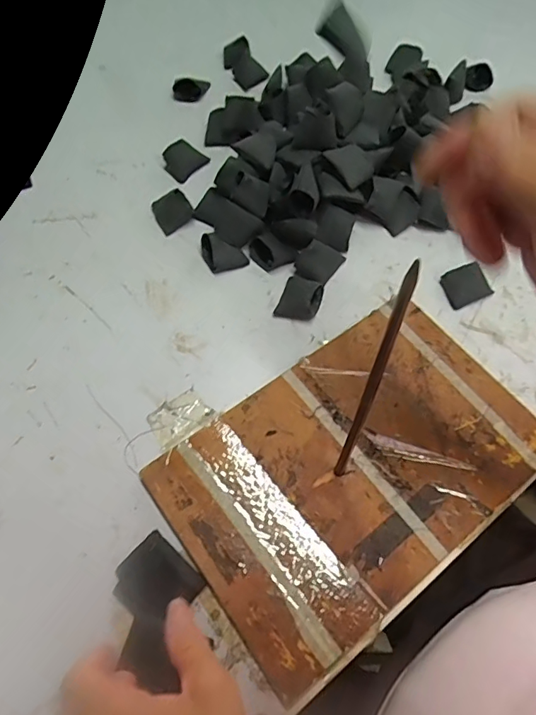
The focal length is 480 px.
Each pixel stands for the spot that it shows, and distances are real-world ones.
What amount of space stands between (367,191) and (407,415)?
0.230m

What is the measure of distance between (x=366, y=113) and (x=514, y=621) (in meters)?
0.449

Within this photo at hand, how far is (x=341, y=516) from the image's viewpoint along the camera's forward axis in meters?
0.342

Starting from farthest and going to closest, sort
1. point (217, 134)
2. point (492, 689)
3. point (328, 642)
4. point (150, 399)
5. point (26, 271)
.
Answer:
point (217, 134) → point (26, 271) → point (150, 399) → point (328, 642) → point (492, 689)

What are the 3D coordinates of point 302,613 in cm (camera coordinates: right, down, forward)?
(2.2, 16.6, 31.2)

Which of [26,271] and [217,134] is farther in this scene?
[217,134]

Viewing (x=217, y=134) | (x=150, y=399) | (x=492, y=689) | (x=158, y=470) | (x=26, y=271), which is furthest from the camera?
(x=217, y=134)

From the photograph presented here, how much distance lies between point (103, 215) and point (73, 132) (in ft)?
0.443

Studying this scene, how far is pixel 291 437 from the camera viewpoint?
1.208 feet

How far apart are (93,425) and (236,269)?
0.192m

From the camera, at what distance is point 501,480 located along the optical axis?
357 millimetres

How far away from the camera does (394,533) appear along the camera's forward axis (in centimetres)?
33.6

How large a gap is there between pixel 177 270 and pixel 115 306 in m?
0.067

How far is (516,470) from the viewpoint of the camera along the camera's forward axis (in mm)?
360

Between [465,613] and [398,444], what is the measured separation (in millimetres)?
126

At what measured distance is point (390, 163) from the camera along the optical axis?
19.14 inches

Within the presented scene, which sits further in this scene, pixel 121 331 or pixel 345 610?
pixel 121 331

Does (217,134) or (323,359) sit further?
(217,134)

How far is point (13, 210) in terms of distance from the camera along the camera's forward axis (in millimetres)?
491

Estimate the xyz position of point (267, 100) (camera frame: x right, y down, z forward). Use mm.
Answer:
(0, -285, 532)

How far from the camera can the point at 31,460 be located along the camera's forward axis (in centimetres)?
36.9

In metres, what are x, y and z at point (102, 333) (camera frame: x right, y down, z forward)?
(-0.146, -0.021, 0.424)

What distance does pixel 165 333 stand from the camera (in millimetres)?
424
